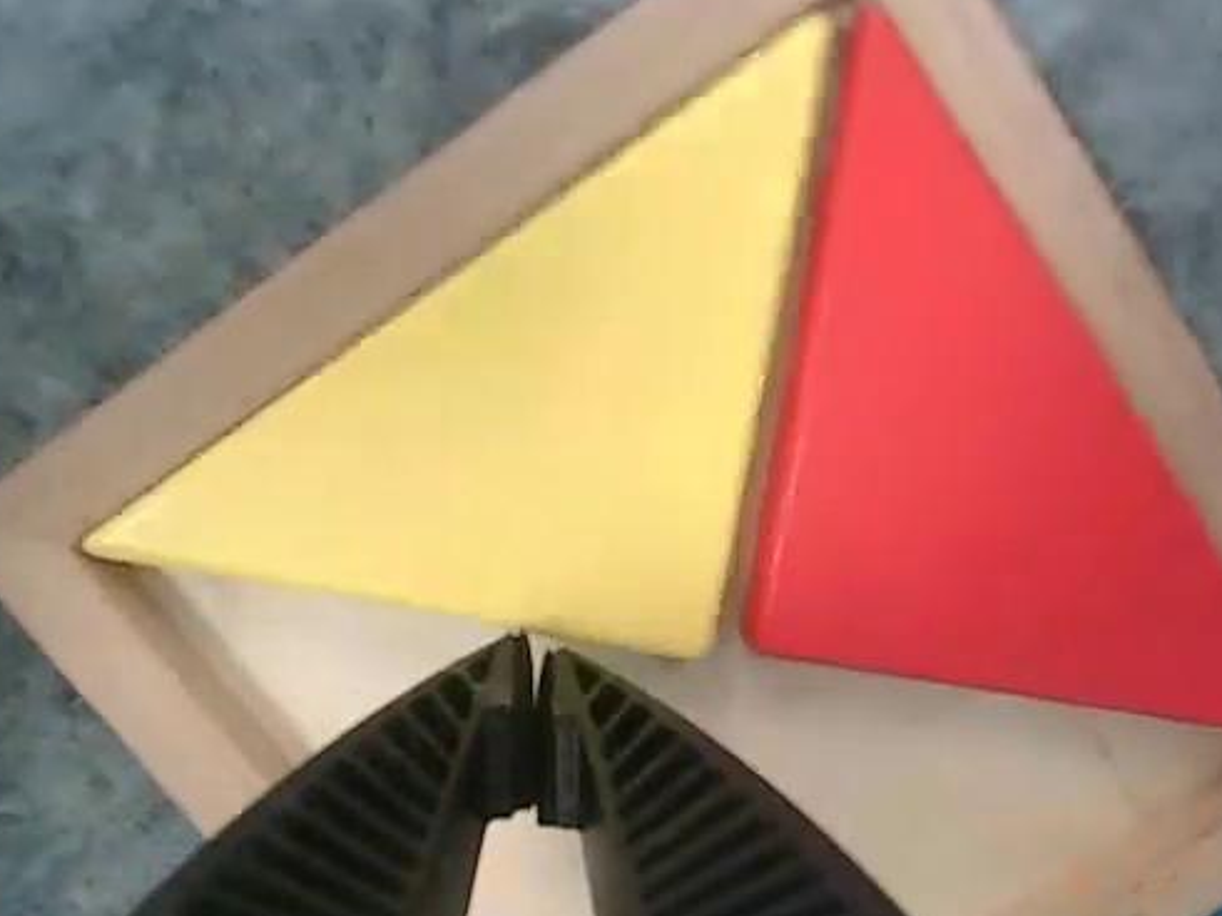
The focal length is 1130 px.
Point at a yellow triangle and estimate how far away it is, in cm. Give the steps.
Location: (523, 449)
Edges: (449, 277), (710, 641)
Size in the image = √((710 - 449)² + (641 - 277)²) = 448 px
True size ≈ 5.2 cm
Depth = focal length × true size / size in the image = 1130 × 5.2 / 448 = 13.1 cm
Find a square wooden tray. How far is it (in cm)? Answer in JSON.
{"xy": [401, 252], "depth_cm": 12.4}
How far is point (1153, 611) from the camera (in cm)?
13.2
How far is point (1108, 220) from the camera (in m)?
0.126
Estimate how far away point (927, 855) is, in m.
0.143
